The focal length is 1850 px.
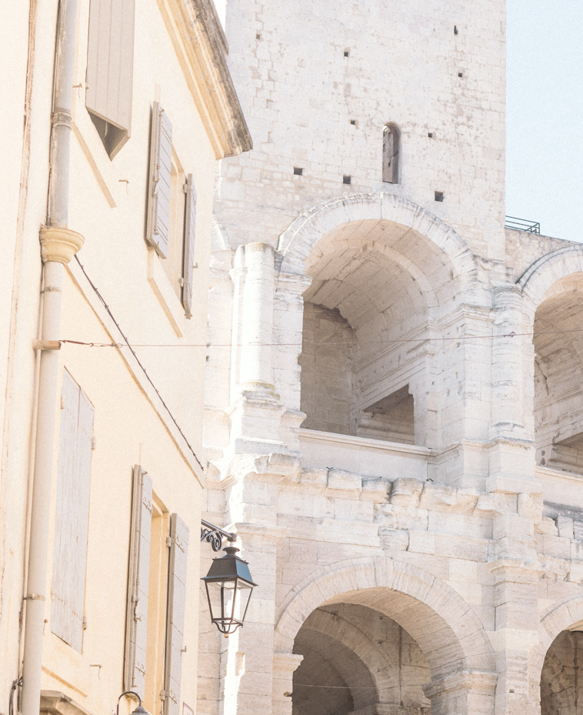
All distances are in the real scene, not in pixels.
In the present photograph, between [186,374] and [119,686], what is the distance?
2.99 m

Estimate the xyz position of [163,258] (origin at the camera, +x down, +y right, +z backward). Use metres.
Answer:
(-0.64, -0.83, -12.06)

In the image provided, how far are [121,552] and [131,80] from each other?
269cm

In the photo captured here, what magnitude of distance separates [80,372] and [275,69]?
59.5ft

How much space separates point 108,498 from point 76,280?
150cm

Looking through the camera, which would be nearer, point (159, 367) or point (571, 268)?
point (159, 367)

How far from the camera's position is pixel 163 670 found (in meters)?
12.0

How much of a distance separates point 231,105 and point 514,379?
1286cm

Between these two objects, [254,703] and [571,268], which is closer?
[254,703]

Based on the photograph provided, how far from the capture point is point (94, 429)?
9942 millimetres

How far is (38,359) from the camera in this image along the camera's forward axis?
8.76m

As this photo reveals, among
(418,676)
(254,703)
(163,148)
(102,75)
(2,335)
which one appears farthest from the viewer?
(418,676)

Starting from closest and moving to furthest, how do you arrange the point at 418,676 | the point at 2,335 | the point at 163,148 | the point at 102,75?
the point at 2,335 < the point at 102,75 < the point at 163,148 < the point at 418,676

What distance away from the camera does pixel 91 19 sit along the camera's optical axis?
32.7 ft

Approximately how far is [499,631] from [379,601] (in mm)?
1705

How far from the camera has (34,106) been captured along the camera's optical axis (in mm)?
8910

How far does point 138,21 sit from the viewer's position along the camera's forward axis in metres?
11.3

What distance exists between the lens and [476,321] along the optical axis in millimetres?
26586

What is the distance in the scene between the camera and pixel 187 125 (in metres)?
13.3

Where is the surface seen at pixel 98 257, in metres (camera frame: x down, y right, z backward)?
(-0.54, -1.04, -10.03)

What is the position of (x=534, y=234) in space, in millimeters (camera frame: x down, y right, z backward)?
(-1901, 3764, -28622)

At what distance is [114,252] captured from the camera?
34.6 feet
